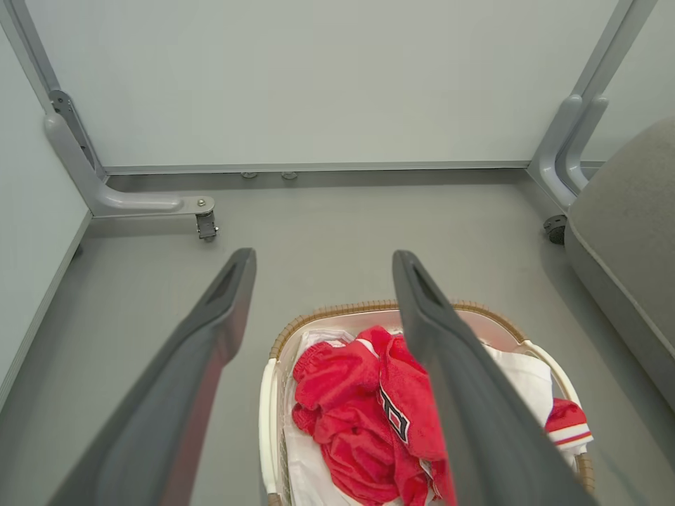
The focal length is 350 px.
- Is the distance from the camera to the dark emblem located at (394, 422) smaller than the distance from the camera to the spot at (574, 183)? Reply YES or NO.
= YES.
- Could you estimate how far the spot at (363, 327) is from the camera (m)? No need to be exact. Number only.
= 0.43
- From the camera's point of view, is the spot at (157, 402) or the spot at (81, 52) farther away?
= spot at (81, 52)
- Depth reading at the spot at (512, 62) (m)? No need to be exact. Number only.
= 0.63
- At what distance from the camera does the spot at (311, 176) appear (m)? No need to be exact. Number only.
= 0.82
